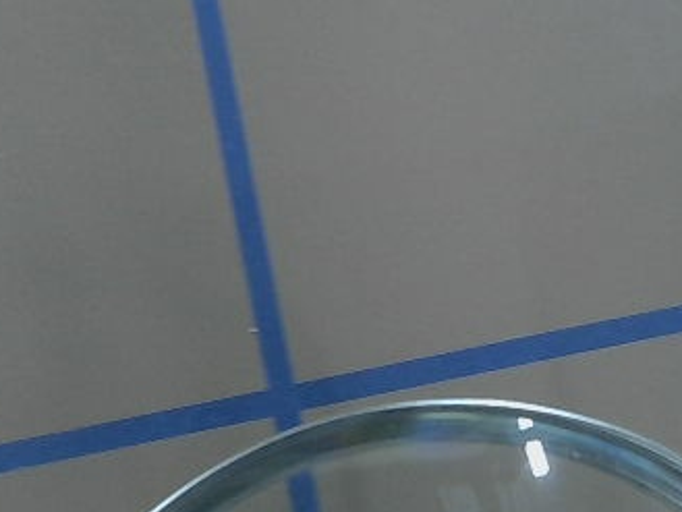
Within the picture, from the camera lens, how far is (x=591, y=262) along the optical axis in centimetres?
35.8

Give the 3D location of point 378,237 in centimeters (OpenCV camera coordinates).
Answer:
(1.4, -0.7, 36.5)

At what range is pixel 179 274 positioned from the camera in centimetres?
36.6

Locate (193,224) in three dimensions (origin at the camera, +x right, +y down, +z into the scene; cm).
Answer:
(-5.5, -1.1, 37.0)

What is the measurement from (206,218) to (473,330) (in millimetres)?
109

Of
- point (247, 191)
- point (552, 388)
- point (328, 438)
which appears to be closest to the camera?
point (328, 438)

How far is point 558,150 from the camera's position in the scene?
14.49 inches

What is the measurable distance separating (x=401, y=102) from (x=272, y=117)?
50 millimetres

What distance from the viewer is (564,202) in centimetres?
36.4

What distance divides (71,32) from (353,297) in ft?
0.493

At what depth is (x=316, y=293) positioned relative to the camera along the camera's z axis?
362 millimetres

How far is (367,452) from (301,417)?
13.4cm

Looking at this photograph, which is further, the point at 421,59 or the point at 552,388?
the point at 421,59

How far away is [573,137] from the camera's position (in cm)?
36.9

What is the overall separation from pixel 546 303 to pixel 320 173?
3.90 inches

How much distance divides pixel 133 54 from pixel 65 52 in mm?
26

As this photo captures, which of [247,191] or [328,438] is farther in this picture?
[247,191]

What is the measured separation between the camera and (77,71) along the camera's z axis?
0.385m

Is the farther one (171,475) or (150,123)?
(150,123)

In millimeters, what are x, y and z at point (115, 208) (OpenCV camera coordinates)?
(-84, -17, 373)

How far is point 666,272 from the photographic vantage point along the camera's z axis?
1.168ft

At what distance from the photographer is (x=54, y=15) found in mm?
390

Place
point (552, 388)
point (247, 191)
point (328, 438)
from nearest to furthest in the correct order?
point (328, 438) → point (552, 388) → point (247, 191)
